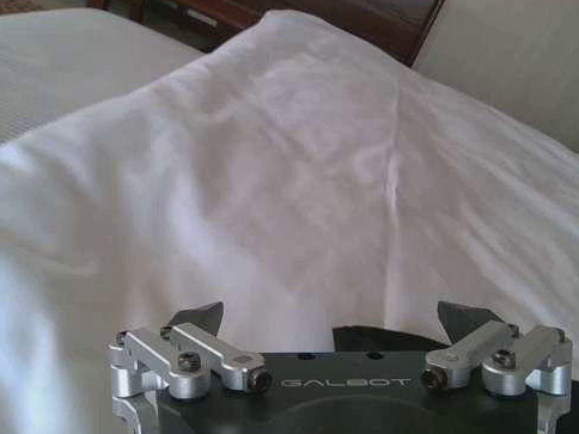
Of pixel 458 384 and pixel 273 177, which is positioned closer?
pixel 458 384

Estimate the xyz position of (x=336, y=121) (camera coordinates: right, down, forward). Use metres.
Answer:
(0.062, -0.124, 0.609)

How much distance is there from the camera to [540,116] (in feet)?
10.183

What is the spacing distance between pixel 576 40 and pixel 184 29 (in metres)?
2.481

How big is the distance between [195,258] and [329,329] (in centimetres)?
9.2

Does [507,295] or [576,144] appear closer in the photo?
[507,295]

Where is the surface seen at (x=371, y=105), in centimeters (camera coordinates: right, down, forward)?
(12.8, -17.3, 72.6)

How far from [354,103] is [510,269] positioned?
0.358 metres

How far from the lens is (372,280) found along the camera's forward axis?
0.321m

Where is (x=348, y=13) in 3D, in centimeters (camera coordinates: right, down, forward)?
(33.5, -115.0, 262.0)

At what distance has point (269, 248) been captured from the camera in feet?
1.045

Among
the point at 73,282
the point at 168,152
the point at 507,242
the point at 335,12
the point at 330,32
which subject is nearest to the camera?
the point at 73,282

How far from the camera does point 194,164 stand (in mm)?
374

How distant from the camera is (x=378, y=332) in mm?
271

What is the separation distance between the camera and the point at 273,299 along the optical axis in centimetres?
28.2

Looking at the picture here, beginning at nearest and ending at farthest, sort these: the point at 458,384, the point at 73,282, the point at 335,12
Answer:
the point at 458,384, the point at 73,282, the point at 335,12

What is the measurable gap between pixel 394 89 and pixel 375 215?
56.7cm

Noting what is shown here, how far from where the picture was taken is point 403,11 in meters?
2.562

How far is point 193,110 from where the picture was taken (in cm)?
46.9

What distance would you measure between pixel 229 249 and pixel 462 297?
0.185 m

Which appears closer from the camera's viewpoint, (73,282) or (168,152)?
(73,282)

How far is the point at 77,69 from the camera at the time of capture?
0.871m

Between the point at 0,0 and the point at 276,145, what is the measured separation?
8.013ft
